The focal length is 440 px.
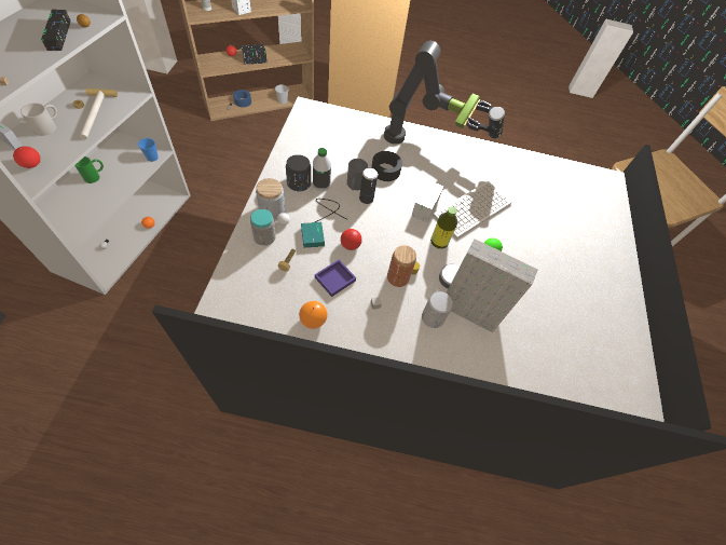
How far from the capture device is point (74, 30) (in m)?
1.551

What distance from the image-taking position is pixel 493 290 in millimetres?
1209

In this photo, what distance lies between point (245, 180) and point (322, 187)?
1114 mm

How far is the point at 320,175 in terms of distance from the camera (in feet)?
5.059

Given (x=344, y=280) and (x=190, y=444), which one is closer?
(x=344, y=280)

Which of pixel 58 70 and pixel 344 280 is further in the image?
pixel 58 70

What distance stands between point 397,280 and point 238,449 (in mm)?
1008

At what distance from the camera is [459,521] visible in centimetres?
171.1

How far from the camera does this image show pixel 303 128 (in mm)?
1778

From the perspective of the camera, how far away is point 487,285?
1206 millimetres

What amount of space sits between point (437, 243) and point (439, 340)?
0.353 m

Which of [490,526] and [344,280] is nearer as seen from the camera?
[344,280]

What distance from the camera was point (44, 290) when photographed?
207.7 cm

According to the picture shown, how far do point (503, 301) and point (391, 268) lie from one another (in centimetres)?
35.3

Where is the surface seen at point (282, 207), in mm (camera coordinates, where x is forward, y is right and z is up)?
(1493, -271, 220)

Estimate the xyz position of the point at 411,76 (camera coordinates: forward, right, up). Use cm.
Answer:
(153.8, 17.3, 69.0)

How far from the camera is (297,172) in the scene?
1516mm

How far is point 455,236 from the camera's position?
154.9cm

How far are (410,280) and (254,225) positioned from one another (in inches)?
20.84

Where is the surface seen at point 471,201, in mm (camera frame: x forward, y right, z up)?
(1634, 412, 269)

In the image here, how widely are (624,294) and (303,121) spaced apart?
1379mm
